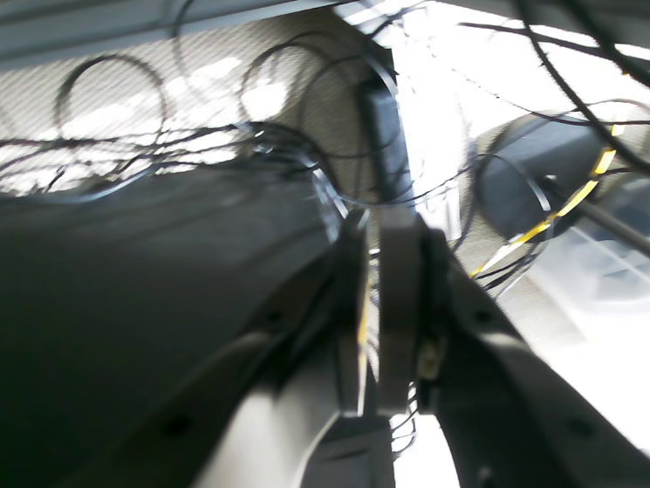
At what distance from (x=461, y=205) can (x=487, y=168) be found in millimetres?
64

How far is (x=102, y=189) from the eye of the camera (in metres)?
0.59

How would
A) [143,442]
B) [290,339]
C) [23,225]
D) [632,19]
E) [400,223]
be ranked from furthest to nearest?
1. [23,225]
2. [632,19]
3. [400,223]
4. [290,339]
5. [143,442]

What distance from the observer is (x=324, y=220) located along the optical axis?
494 millimetres

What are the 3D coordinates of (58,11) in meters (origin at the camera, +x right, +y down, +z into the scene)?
(-0.264, -0.232, 0.525)

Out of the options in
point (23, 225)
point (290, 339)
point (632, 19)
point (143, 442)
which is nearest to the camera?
point (143, 442)

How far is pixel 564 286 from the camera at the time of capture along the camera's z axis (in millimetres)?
720

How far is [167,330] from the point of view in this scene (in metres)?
0.36

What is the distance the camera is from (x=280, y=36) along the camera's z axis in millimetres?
572

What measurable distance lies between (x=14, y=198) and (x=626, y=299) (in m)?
0.81

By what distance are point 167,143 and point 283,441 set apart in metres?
0.58

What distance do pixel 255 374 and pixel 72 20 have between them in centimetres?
56.7

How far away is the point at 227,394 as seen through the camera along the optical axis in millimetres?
70

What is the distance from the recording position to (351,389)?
0.330 feet

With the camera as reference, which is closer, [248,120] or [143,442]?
[143,442]

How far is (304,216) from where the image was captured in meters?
0.50

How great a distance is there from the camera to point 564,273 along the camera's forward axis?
0.73 m

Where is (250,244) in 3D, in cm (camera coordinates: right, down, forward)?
(-6.8, 0.1, 46.6)

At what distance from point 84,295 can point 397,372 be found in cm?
37.8

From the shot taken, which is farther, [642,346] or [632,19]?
[642,346]

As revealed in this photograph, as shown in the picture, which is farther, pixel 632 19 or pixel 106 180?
pixel 106 180

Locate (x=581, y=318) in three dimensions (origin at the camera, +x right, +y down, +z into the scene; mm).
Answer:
(398, 115, 686)

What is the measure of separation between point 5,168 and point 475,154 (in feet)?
1.92
